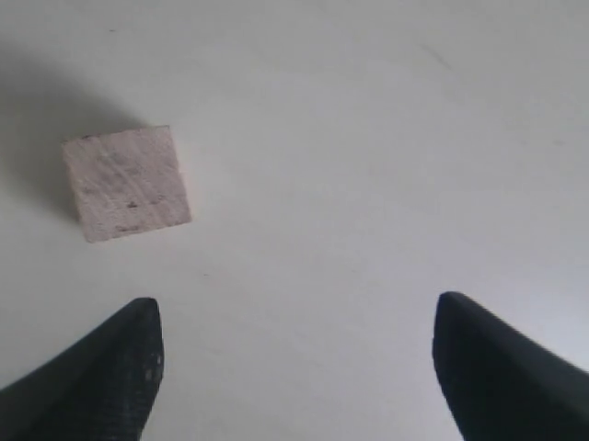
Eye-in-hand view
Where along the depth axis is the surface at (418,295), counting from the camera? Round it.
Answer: 32 cm.
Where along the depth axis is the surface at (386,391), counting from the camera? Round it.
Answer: 31 cm.
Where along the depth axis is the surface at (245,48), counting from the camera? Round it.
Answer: 28 cm.
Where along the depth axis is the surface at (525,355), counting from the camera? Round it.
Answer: 9 cm.
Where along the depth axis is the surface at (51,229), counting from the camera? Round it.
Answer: 25 cm.
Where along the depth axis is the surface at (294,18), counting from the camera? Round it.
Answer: 29 cm.
